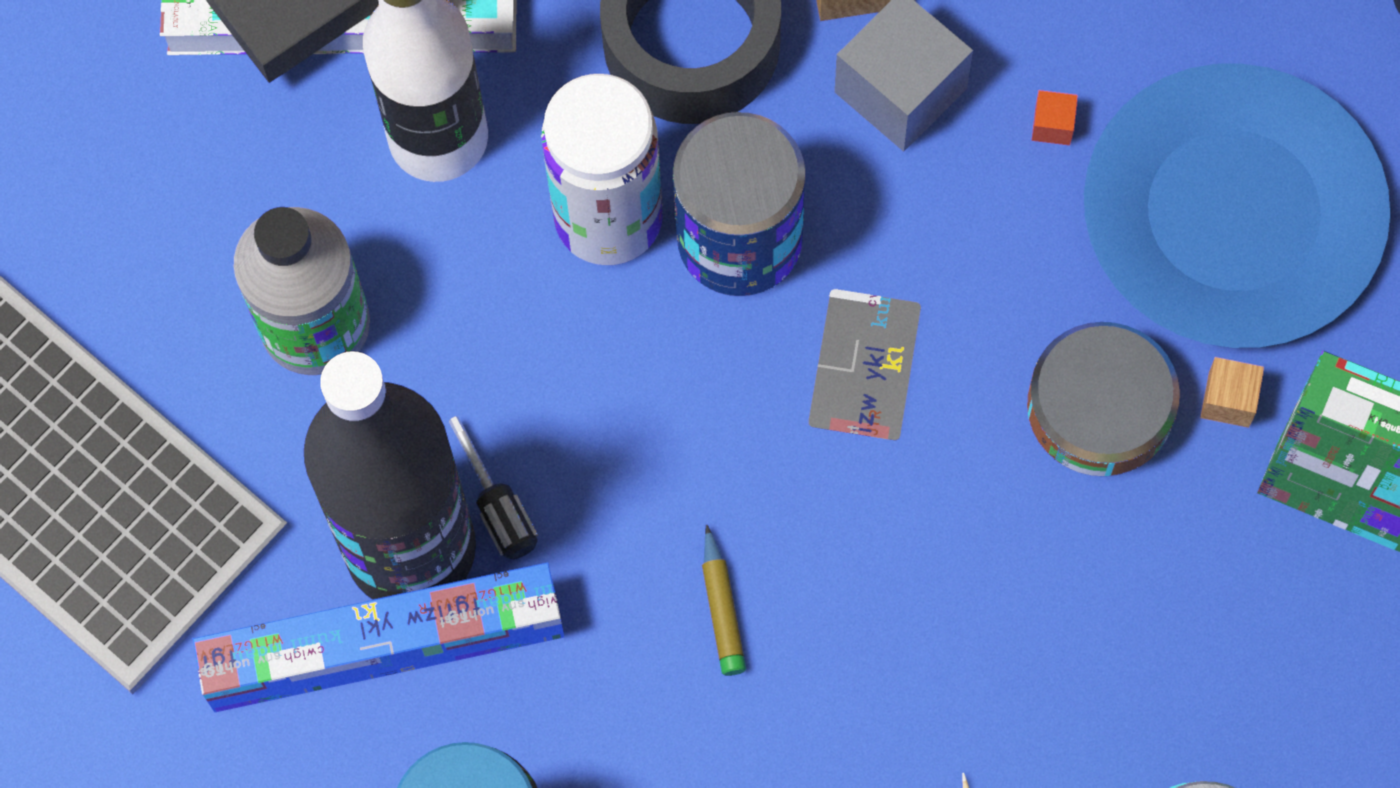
### From the camera, how far is the spot at (692, 149), in cm?
Approximately 191 cm

### From this vantage point, how far off is the screwdriver at (499, 506), in cm?
Approximately 194 cm

### What's the 3D distance the spot at (692, 149) to the spot at (196, 303), in cm?
Approximately 32 cm

### The spot at (190, 566) and the jar at (603, 169): distance, in cm?
Approximately 33 cm

### What distance is the marker at (722, 608) from the camera at, in cm?
Approximately 193 cm

